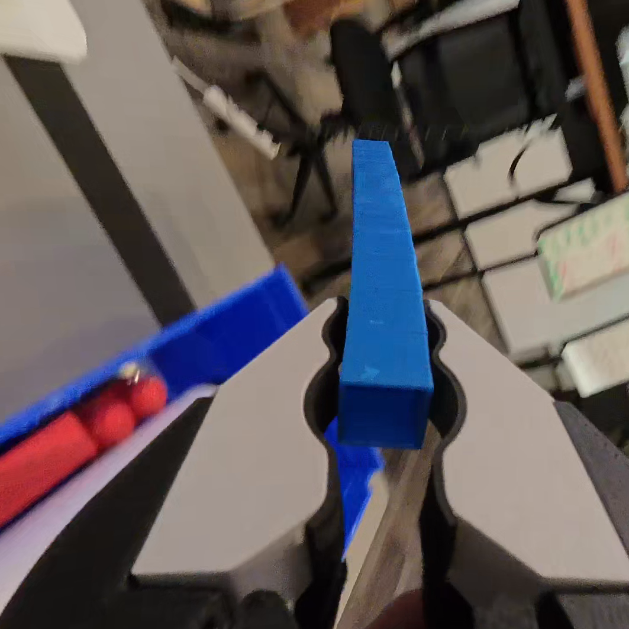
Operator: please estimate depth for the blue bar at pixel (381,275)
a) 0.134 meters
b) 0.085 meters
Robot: a
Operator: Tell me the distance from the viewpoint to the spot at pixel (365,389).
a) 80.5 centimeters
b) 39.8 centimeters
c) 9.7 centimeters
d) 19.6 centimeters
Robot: c
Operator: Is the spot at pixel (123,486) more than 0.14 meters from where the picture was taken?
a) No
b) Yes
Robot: a
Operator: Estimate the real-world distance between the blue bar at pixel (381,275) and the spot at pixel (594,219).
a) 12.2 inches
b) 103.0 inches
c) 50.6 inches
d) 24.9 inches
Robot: c
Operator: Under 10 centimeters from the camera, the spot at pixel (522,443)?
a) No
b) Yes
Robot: b
